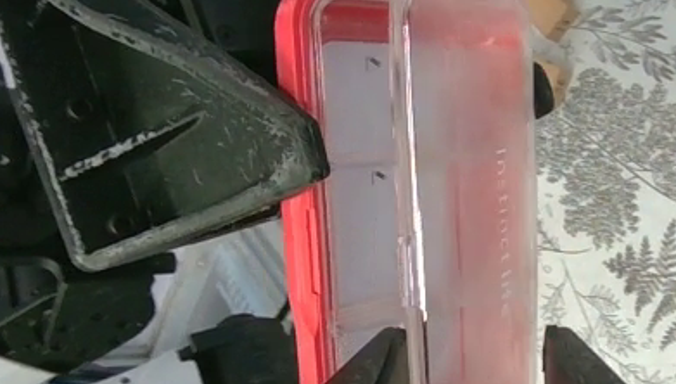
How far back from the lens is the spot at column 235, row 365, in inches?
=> 19.9 inches
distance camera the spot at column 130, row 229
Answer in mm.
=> 199 millimeters
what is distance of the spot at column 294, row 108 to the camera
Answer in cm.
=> 15.2 centimeters
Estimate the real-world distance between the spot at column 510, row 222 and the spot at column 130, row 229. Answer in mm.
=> 95 millimeters
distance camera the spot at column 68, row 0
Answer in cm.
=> 18.3 centimeters
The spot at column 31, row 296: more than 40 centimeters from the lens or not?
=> Nope
